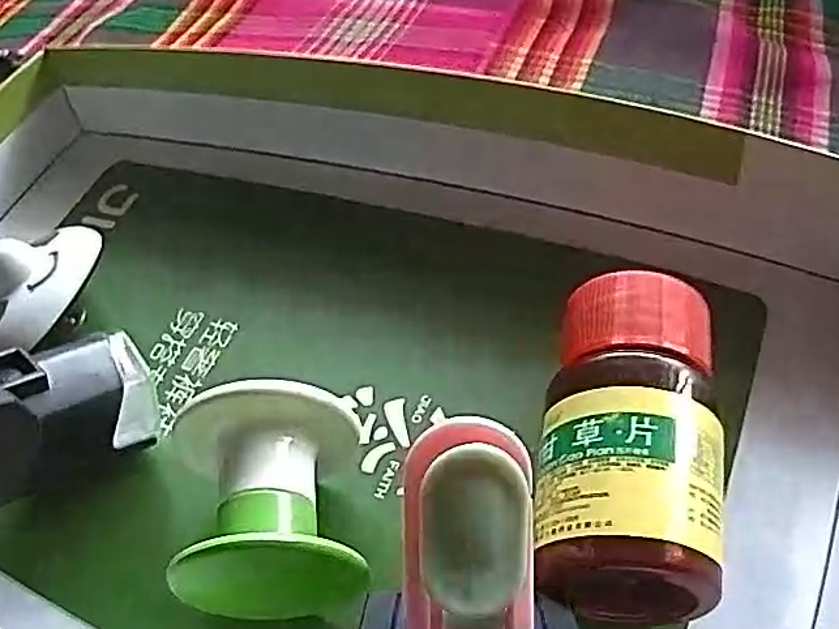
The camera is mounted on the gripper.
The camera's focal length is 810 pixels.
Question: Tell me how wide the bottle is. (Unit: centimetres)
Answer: 2.9cm

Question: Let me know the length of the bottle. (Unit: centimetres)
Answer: 6.0cm

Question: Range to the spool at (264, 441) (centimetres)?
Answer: 13.2cm

